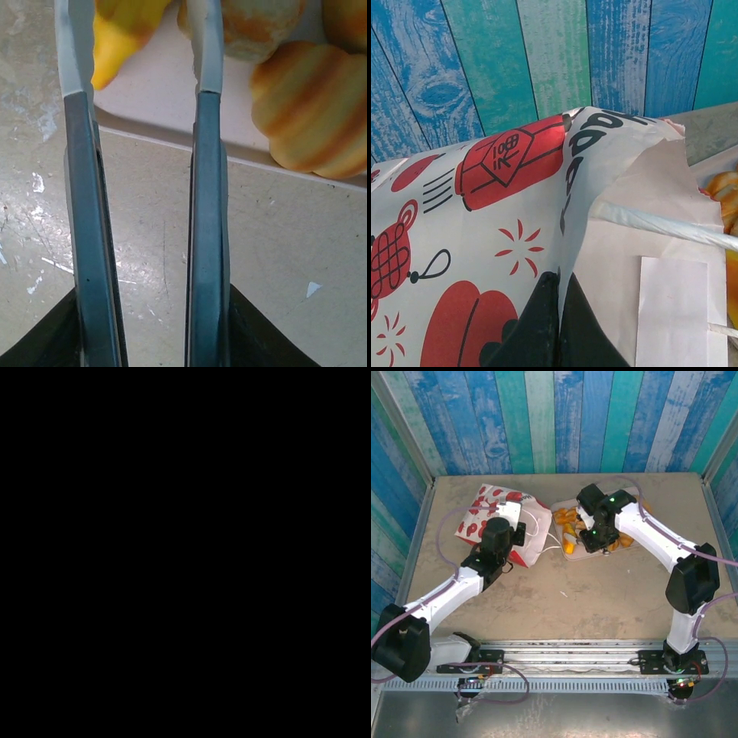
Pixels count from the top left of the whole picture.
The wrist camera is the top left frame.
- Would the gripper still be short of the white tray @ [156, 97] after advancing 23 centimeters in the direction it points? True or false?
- false
